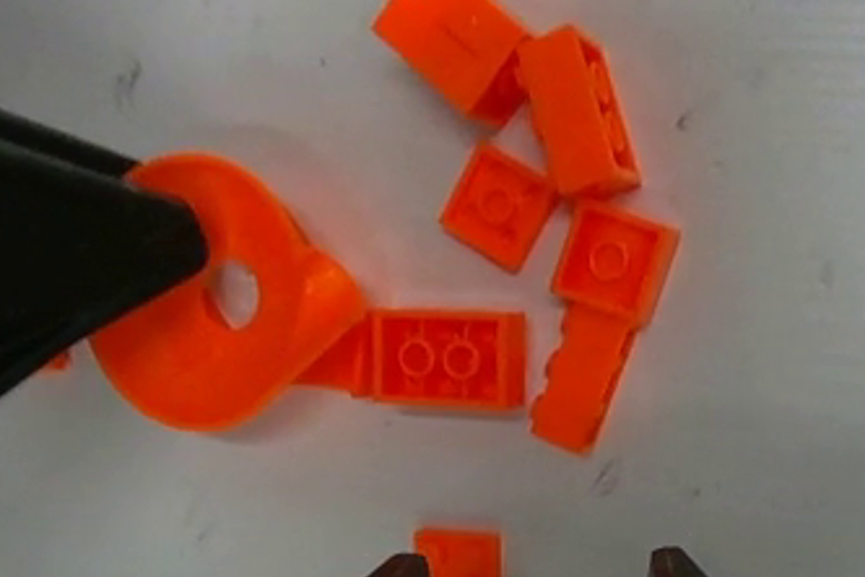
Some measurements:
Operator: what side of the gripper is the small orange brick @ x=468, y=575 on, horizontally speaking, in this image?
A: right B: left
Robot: B
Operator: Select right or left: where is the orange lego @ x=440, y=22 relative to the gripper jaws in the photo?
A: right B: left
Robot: B
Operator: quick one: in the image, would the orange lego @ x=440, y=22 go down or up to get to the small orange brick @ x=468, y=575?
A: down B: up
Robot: A
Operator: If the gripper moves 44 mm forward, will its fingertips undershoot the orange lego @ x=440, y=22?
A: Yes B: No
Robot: A
